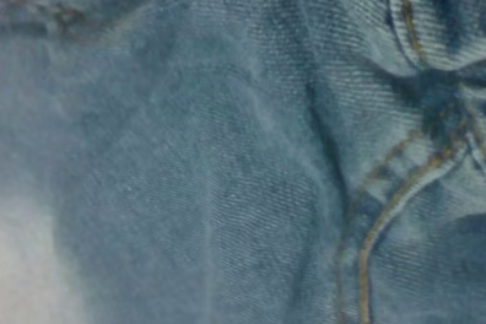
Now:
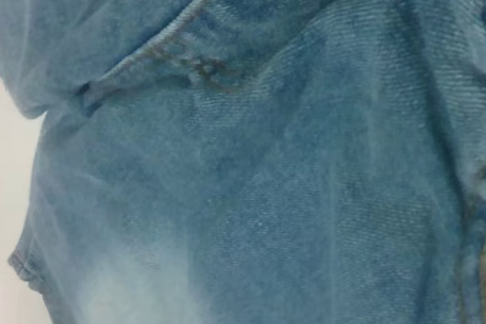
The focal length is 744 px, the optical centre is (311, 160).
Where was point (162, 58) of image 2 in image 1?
[17, 2]
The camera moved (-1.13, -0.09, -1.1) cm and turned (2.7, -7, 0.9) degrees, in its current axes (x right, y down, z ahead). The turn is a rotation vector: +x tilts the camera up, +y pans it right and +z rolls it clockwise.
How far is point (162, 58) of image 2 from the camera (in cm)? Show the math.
Match in image 1: (17, 2)
Lens distortion: small
With the camera's turn undone = (17, 2) rotated by (-2.7, 7, -0.9) degrees = (118, 47)
Shift in x = 118 - 162 = -44 px
Pixels from centre = 118 - 311 = -193 px
Depth = (focal length * move right - pixels from centre * move ahead) / shift = (744 * (-1.13) - (-193) * (-1.1)) / (-44) = (-840.72 - 212.3) / (-44) = -1053.02 / (-44) = 23.9 cm
